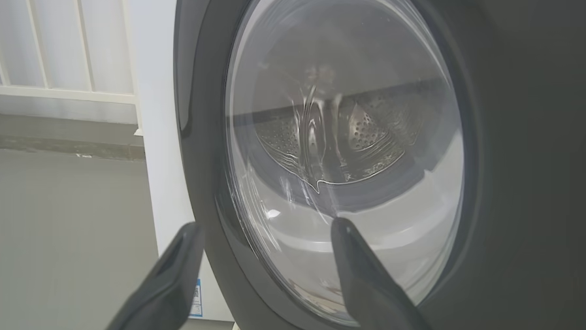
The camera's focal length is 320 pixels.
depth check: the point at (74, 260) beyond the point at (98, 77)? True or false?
False

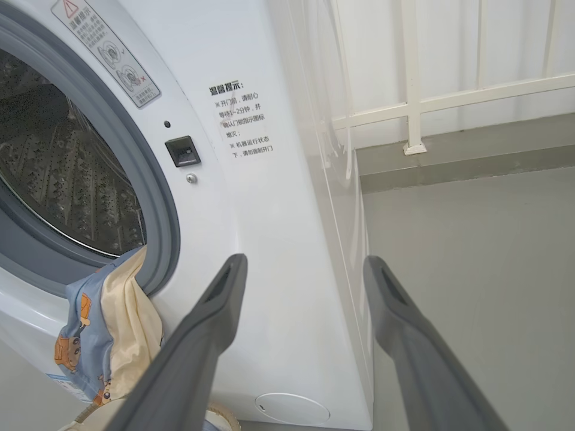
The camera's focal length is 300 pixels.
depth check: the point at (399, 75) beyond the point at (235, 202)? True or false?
True

